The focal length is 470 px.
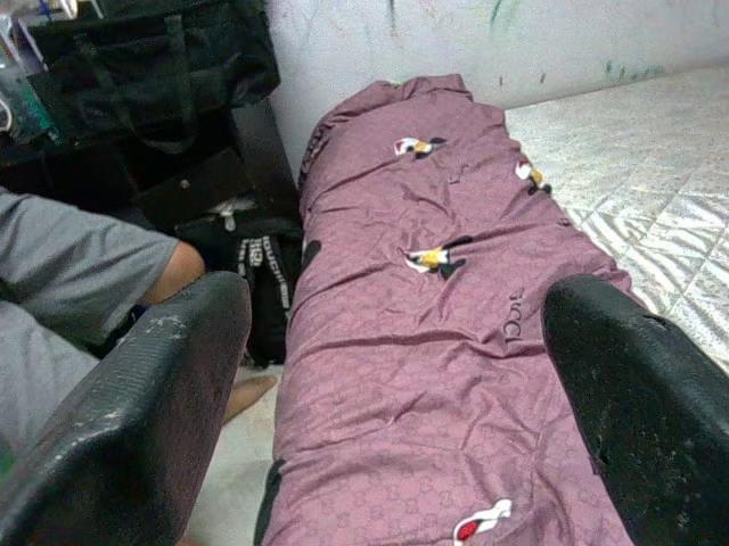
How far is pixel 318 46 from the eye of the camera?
1278mm

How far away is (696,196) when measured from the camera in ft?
2.541

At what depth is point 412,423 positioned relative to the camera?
486mm

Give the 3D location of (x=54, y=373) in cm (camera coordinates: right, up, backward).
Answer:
(-39.5, -12.8, -58.9)

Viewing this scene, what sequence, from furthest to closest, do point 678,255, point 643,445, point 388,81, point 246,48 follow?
1. point 388,81
2. point 246,48
3. point 678,255
4. point 643,445

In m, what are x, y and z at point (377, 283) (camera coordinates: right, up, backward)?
(0.017, -0.017, -0.725)

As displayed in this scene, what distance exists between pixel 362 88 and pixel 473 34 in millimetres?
335

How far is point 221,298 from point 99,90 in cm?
106.0

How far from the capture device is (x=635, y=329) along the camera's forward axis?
0.230ft

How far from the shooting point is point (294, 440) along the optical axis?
0.522 meters

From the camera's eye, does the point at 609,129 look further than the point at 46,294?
Yes

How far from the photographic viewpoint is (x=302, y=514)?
1.451ft

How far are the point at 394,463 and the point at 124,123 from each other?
881mm

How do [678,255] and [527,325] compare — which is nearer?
[527,325]

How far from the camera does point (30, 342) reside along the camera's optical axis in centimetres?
60.9

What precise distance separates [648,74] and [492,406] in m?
1.307

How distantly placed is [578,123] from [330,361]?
939 millimetres

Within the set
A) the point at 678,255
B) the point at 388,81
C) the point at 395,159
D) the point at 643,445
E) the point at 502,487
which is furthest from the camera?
the point at 388,81

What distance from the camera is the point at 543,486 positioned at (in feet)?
1.238

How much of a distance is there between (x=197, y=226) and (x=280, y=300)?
0.274 meters

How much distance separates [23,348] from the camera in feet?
1.962

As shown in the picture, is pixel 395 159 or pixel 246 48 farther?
pixel 395 159

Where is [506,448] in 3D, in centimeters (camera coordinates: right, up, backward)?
(13.2, -16.7, -44.0)
